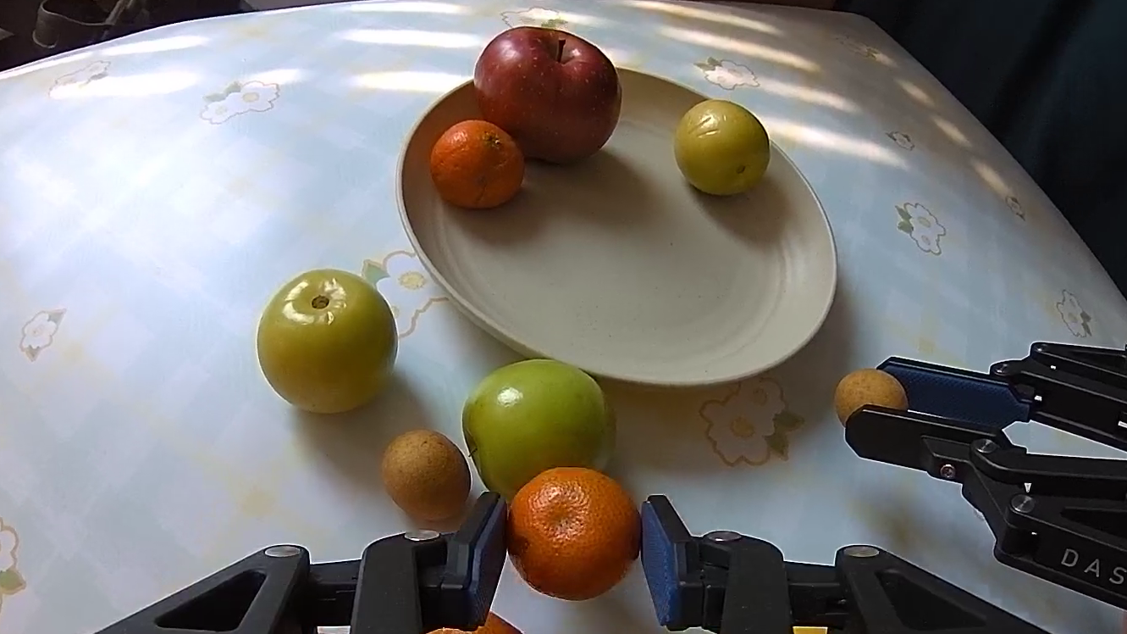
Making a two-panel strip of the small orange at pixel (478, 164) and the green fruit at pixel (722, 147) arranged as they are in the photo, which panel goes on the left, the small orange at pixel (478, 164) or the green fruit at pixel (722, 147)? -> the small orange
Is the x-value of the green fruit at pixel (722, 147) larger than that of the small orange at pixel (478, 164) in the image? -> yes
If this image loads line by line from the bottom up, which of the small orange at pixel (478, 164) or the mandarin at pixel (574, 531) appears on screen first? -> the mandarin
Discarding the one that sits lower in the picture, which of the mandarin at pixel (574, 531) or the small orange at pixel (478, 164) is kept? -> the small orange
